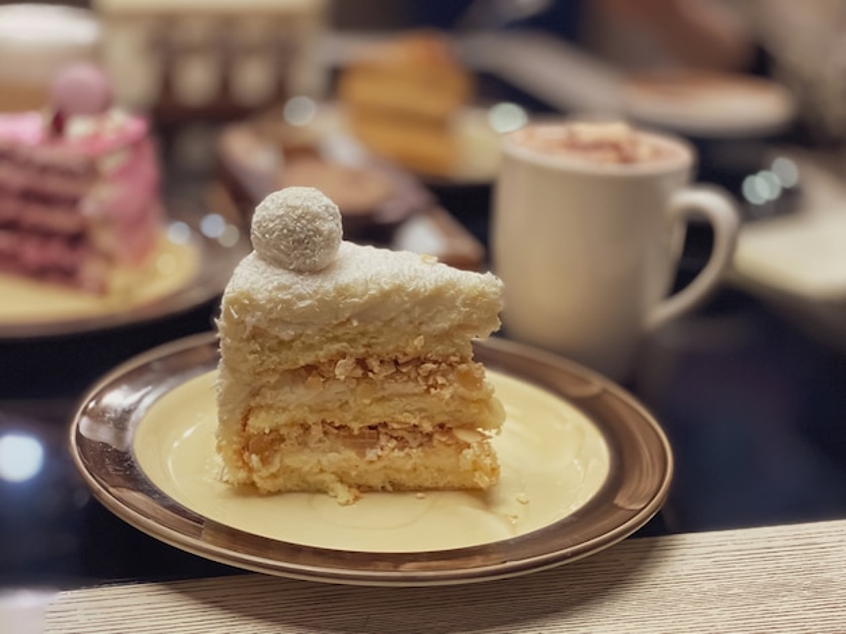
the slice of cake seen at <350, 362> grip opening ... 10.6 centimeters
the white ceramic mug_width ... 10.1 centimeters
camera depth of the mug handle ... 64.7 centimeters
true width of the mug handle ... 3.2 centimeters
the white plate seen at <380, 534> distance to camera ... 50.4 centimeters
